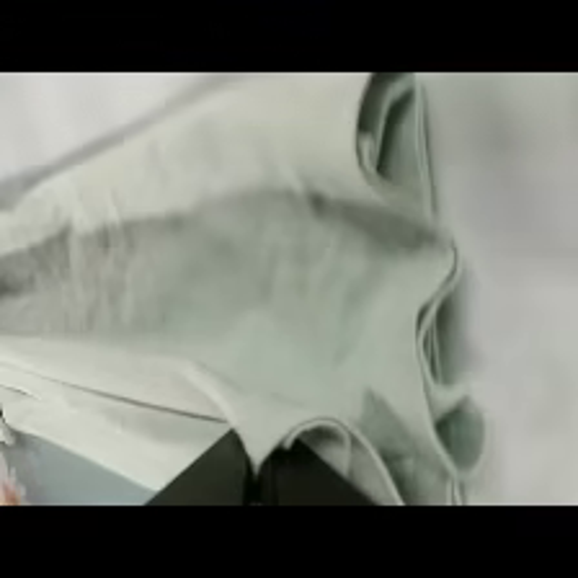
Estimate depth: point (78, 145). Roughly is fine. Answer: About 32 cm.
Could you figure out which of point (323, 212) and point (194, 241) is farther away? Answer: Point (194, 241).
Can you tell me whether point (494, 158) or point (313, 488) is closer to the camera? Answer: Point (313, 488).
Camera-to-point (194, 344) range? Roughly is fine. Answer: About 30 cm.
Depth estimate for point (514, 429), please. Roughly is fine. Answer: About 19 cm.
